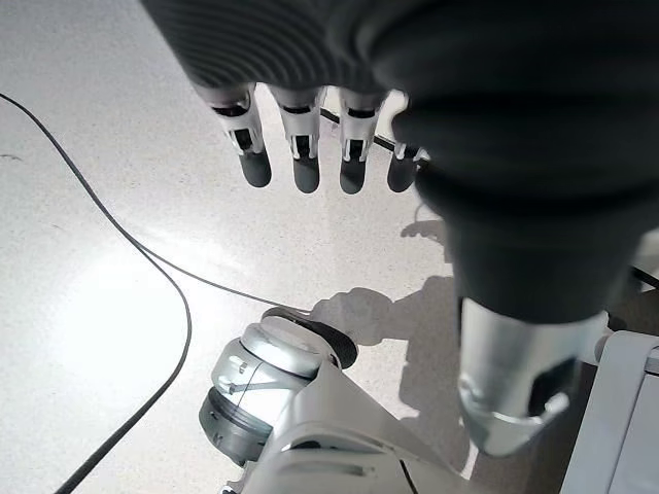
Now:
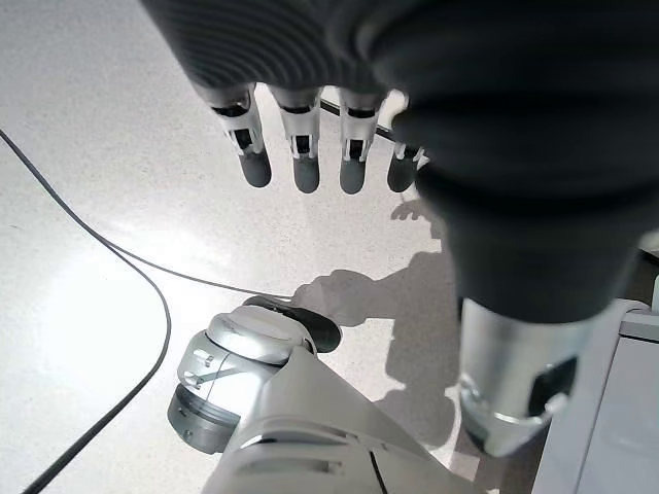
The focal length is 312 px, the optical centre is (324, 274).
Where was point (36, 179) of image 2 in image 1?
[80, 183]
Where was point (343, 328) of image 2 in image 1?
[360, 346]
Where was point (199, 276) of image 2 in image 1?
[223, 284]
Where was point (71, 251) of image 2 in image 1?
[106, 253]
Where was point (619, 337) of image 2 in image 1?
[645, 373]
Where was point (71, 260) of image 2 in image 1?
[105, 262]
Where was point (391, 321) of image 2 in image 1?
[407, 343]
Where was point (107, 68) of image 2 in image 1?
[154, 85]
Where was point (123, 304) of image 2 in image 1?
[149, 306]
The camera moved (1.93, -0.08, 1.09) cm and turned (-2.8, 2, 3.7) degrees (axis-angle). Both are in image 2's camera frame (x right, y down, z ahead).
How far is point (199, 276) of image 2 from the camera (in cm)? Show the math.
In image 1: (223, 284)
Lens distortion: small
Corrected for the turn = (223, 284) rotated by (2.8, -2, -3.7) degrees = (211, 276)
Parallax in x = 211 - 199 = 12 px
Pixels from centre = 211 - 324 = -113 px
Depth = (focal length * move right - pixels from centre * move ahead) / parallax = (312 * 1.93 - (-113) * 1.09) / 12 = (602.16 - (-123.17)) / 12 = 725.33 / 12 = 60.4 cm
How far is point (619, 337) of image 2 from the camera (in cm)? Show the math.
In image 1: (645, 373)
Lens distortion: small
Corrected for the turn = (645, 373) rotated by (2.8, -2, -3.7) degrees = (625, 334)
Parallax in x = 625 - 619 = 6 px, too small to triangulate
Depth by eye: about 51.3 cm
